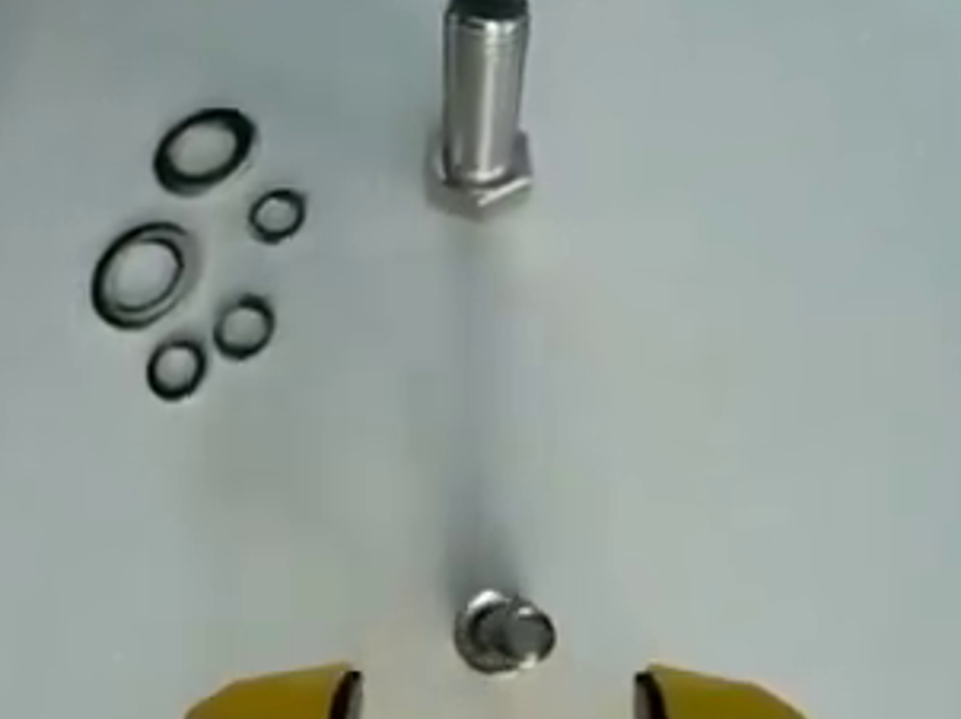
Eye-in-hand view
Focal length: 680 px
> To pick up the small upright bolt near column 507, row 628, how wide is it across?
2.3cm
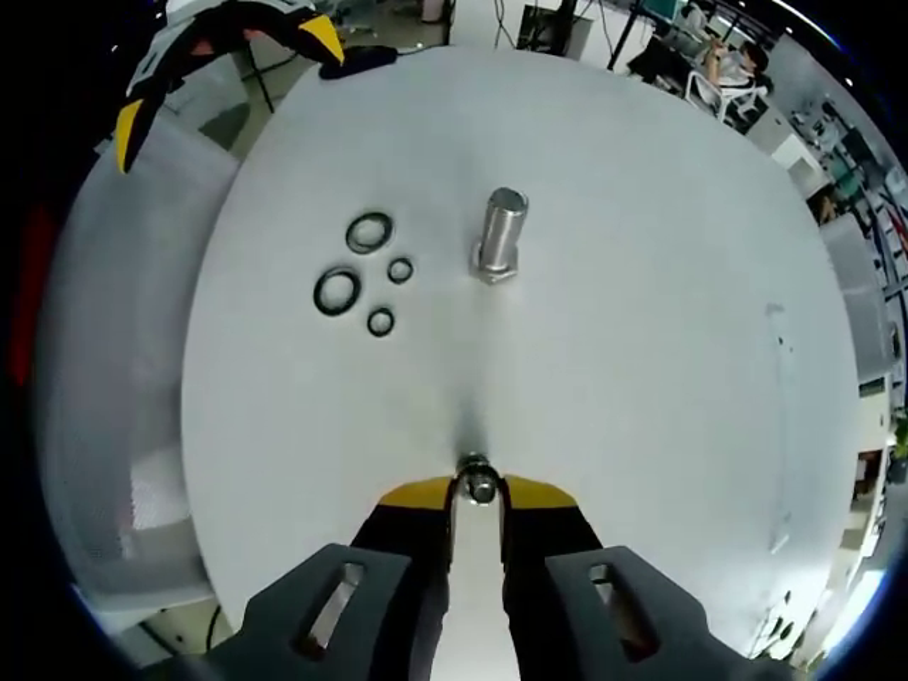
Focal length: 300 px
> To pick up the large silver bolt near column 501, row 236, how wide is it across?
1.9cm
